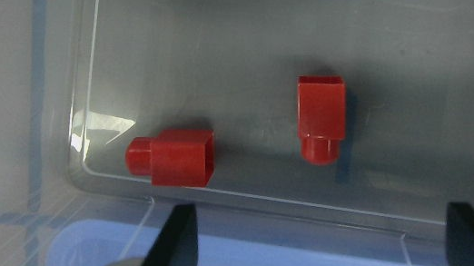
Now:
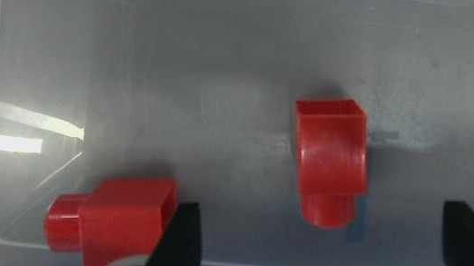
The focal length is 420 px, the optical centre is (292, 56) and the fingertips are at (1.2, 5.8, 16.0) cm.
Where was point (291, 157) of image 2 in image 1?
[295, 117]
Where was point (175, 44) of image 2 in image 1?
[215, 35]
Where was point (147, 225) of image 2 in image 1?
[196, 156]
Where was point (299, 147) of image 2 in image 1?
[299, 105]
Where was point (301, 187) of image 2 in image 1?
[300, 133]
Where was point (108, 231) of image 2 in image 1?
[169, 161]
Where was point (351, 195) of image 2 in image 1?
[336, 140]
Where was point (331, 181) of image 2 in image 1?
[321, 128]
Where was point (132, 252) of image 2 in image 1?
[185, 175]
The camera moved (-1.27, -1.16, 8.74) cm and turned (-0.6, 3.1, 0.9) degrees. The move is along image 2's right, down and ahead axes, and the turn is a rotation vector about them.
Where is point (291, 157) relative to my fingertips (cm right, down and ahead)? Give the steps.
Match in image 1: (295, 117)
Lens distortion: small
Without the rotation = (295, 117) rotated by (0.6, -3.1, -0.9) degrees = (273, 113)
Parallax in y = 113 - 157 = -44 px
Pixels from centre = 113 - 56 = 57 px
Depth = (focal length * move down - pixels from centre * move ahead) / parallax = (420 * (-1.16) - 57 * 8.74) / (-44) = (-487.2 - 498.18) / (-44) = -985.38 / (-44) = 22.4 cm
Right of the camera = (x - centre x) * depth / focal length = (291 - 292) * 22.4 / 420 = -0.1 cm
Down from the camera = (y - centre y) * depth / focal length = (157 - 56) * 22.4 / 420 = 5.4 cm
From the fingertips = (right, down, depth) - fingertips = (-0.1, 5.4, 22.4) - (1.2, 5.8, 16.0) = (-1.3, -0.4, 6.4) cm
Would closing now pinch that exact spot? no
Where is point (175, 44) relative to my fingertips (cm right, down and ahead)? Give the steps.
Match in image 1: (215, 35)
Lens distortion: small
Without the rotation = (215, 35) rotated by (0.6, -3.1, -0.9) degrees = (191, 32)
Parallax in x = 191 - 175 = 16 px
Pixels from centre = 191 - 292 = -101 px
Depth = (focal length * move right - pixels from centre * move ahead) / parallax = (420 * (-1.27) - (-101) * 8.74) / 16 = (-533.4 - (-882.74)) / 16 = 349.34 / 16 = 21.8 cm
Right of the camera = (x - centre x) * depth / focal length = (175 - 292) * 21.8 / 420 = -6.1 cm
Down from the camera = (y - centre y) * depth / focal length = (44 - 56) * 21.8 / 420 = -0.6 cm
From the fingertips = (right, down, depth) - fingertips = (-6.1, -0.6, 21.8) - (1.2, 5.8, 16.0) = (-7.3, -6.4, 5.8) cm
Would closing now pinch that exact spot? no
